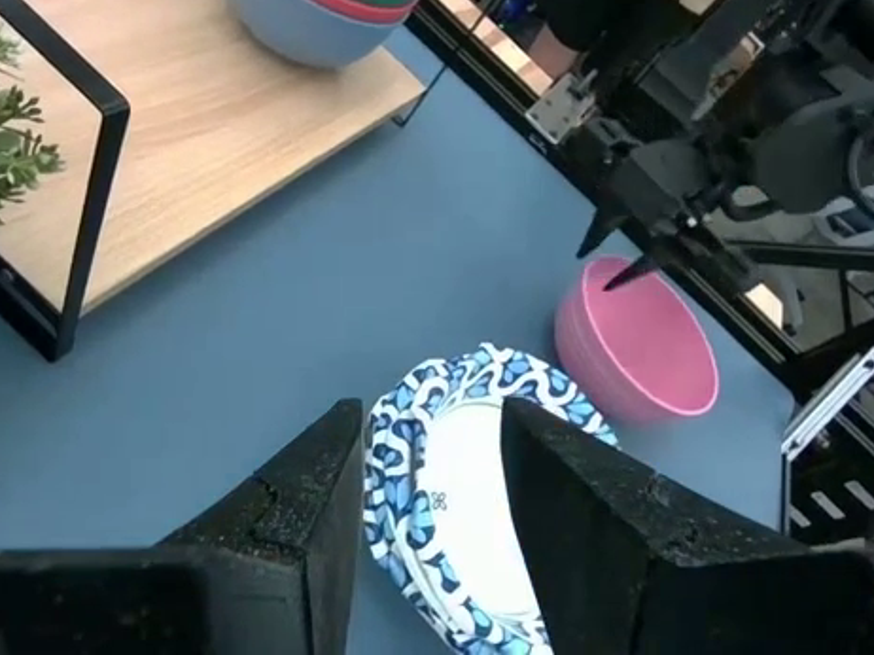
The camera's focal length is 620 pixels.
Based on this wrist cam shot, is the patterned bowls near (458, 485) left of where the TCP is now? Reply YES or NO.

NO

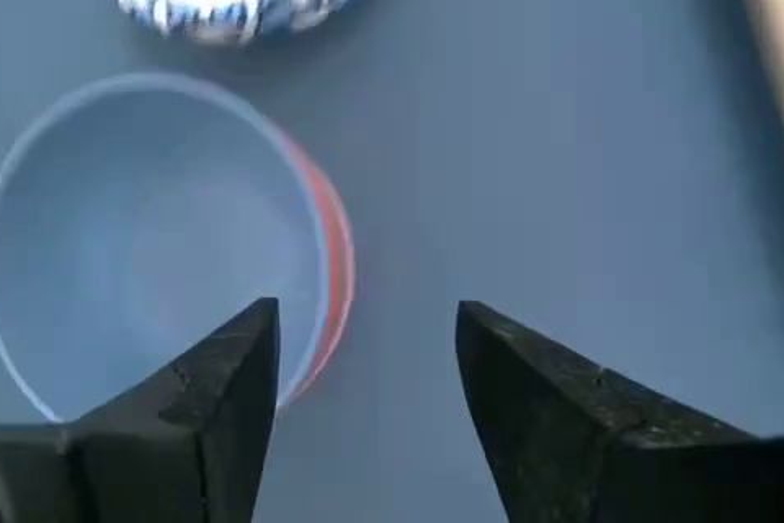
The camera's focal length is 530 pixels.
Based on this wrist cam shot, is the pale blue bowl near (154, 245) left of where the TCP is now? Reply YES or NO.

YES

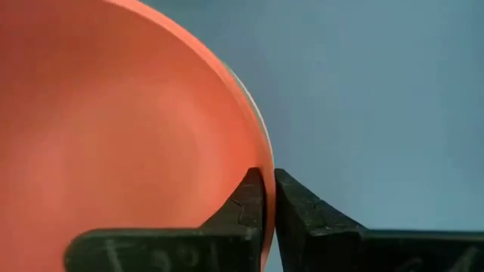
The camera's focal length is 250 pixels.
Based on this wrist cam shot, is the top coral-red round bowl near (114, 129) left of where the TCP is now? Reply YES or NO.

YES

